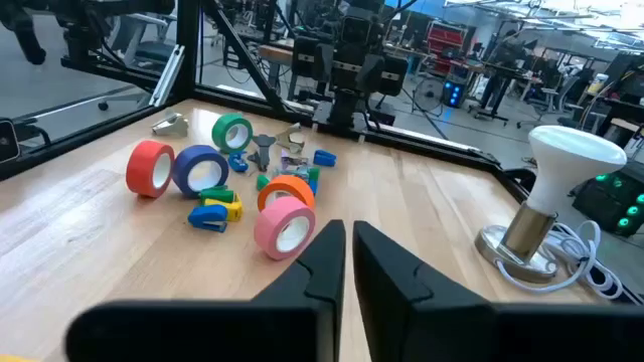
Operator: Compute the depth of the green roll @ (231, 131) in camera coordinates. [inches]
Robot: approx. 20.2 inches
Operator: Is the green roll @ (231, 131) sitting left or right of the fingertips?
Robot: left
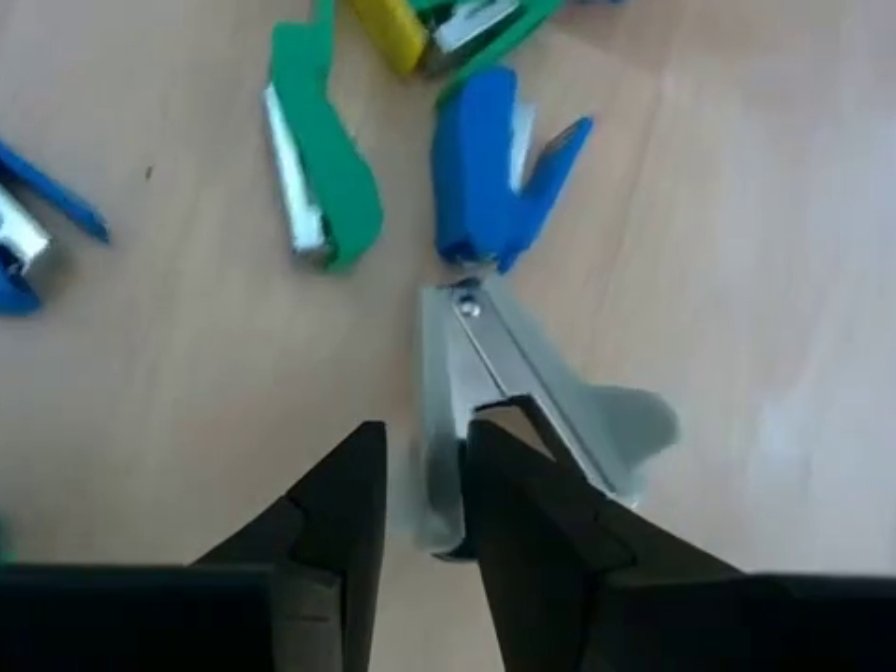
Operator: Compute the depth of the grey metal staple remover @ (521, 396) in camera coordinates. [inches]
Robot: approx. 4.6 inches
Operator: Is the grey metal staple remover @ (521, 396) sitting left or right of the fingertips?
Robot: right
